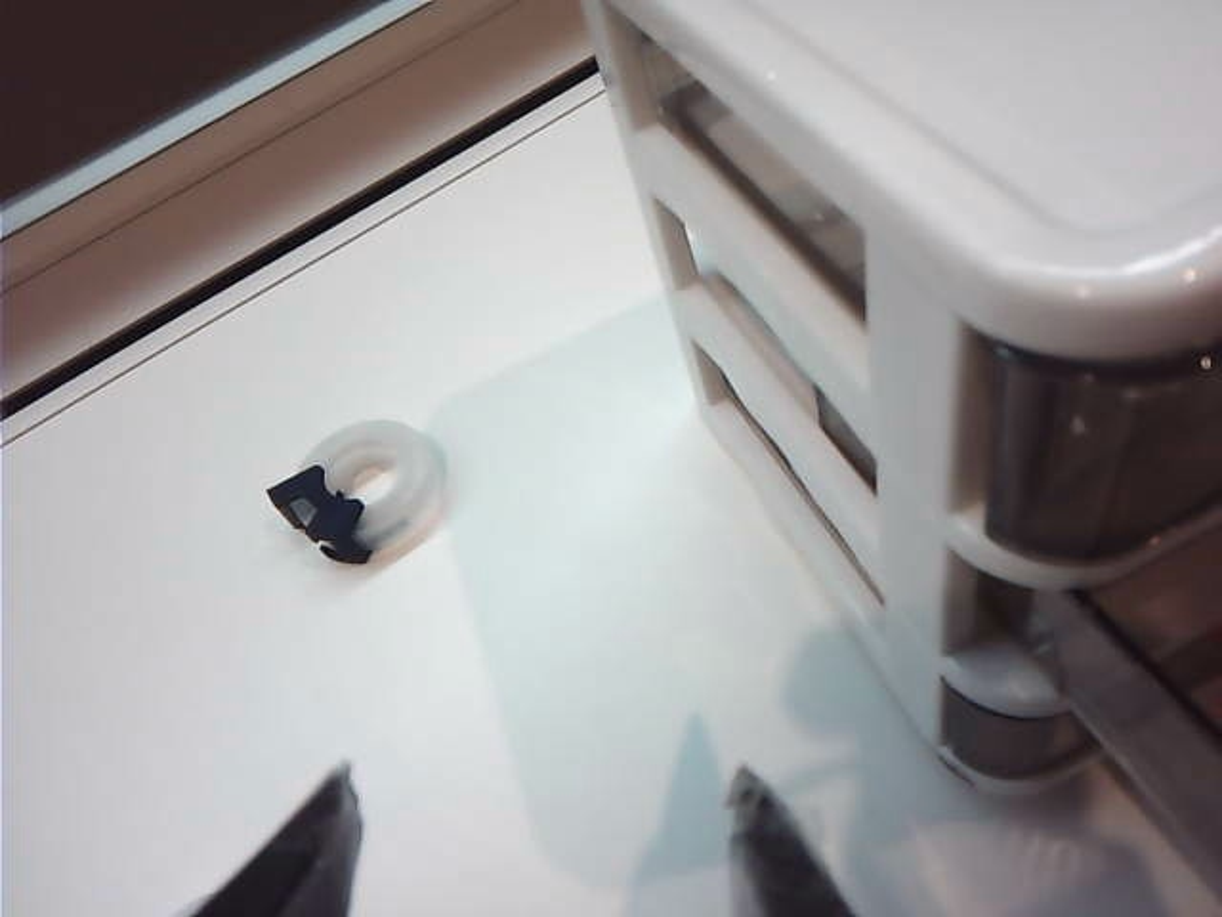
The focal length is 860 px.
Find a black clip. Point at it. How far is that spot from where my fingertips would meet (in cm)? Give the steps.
Where the fingertips would meet: pixel (542, 808), depth: about 9.5 cm
Black clip: pixel (325, 514), depth: about 29.3 cm
Forward = object depth - fingertip depth = 29.3 - 9.5 = 19.8 cm
Right of the fingertips: about -9.3 cm
Down from the fingertips: about -2.0 cm
Distance = sqrt(forward^2 + right^2 + down^2) = sqrt(19.8^2 + (-9.3)^2 + (-2.0)^2) = 22.0 cm
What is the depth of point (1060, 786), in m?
0.218
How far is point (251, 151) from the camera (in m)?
0.463
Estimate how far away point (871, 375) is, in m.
0.144
